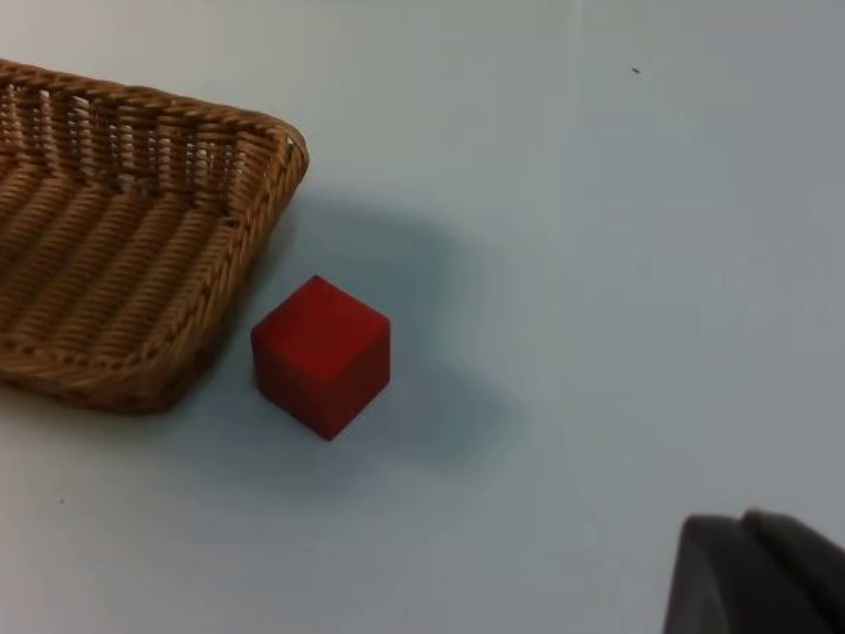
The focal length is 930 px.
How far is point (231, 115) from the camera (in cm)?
51.9
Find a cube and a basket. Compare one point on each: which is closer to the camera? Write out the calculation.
Cube: pixel (323, 356), depth ≈ 43.1 cm
Basket: pixel (83, 242), depth ≈ 54.0 cm
Comparison: 43.1 < 54.0
Closer to the camera: cube
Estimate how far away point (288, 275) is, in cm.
53.2
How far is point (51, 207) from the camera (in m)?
0.56
